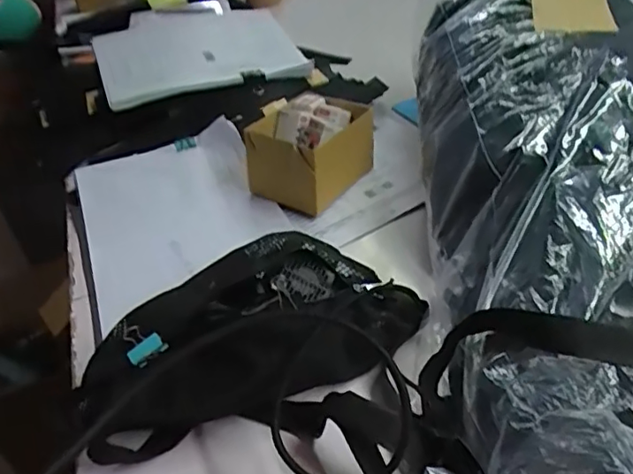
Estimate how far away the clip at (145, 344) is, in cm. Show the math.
Edge pixels: (129, 349), (166, 349)
Real size ~ 2.7 cm
Size in the image = 166 - 129 = 37 px
Focal length ~ 570 px
Depth = focal length * real size / size in the image = 570 * 2.7 / 37 = 41.6 cm
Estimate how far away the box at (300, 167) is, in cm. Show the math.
Edge pixels: (245, 156), (373, 156)
Real size ~ 15.3 cm
Size in the image = 373 - 245 = 128 px
Depth = focal length * real size / size in the image = 570 * 15.3 / 128 = 68.1 cm
